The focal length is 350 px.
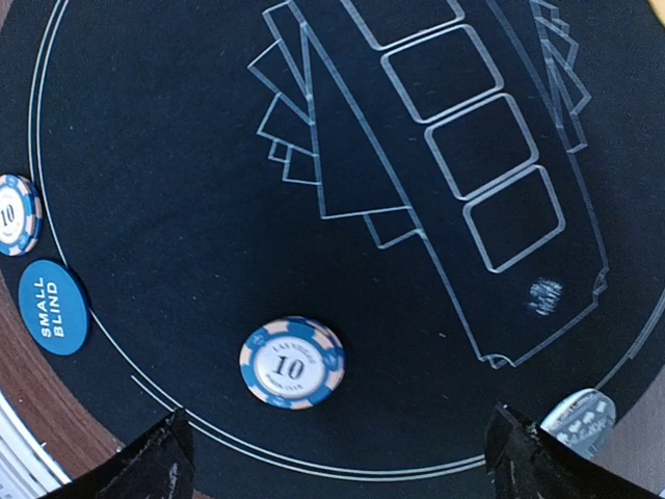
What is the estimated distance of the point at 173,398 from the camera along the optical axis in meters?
0.144

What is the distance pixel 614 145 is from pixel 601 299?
0.082 meters

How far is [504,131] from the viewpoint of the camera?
0.136m

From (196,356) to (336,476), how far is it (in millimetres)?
94

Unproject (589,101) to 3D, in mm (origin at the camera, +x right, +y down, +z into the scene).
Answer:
(127, -73, 136)

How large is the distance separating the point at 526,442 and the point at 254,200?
0.401ft

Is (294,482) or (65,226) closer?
(65,226)

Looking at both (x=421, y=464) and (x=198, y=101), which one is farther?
(x=421, y=464)

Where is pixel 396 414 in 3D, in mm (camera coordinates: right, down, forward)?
(28, 78, 151)

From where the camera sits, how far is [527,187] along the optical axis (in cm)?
14.0

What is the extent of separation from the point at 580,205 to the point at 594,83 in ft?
0.217

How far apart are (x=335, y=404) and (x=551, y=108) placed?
17.0 cm

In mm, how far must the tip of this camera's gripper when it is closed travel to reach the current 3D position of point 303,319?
54

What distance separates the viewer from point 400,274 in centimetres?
14.2

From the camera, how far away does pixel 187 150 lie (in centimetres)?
13.0

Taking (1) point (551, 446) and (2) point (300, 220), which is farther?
(2) point (300, 220)

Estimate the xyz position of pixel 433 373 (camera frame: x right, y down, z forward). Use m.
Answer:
(0.044, 0.057, 0.149)

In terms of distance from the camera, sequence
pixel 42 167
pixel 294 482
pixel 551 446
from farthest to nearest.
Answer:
pixel 294 482 → pixel 42 167 → pixel 551 446

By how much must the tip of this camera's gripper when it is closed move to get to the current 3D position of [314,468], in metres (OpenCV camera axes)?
(-0.013, 0.056, 0.061)

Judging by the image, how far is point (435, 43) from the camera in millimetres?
129

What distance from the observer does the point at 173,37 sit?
12.2 cm

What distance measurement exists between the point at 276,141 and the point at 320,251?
4.6 cm

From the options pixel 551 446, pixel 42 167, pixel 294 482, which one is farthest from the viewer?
pixel 294 482

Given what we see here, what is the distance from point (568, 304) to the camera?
149 millimetres

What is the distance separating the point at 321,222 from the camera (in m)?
0.137

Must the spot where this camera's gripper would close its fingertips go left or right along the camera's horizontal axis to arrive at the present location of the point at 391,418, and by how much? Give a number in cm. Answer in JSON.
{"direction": "right", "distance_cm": 2.4}

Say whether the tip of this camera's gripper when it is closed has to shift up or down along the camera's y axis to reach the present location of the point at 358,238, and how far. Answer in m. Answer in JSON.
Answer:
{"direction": "up", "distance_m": 0.058}
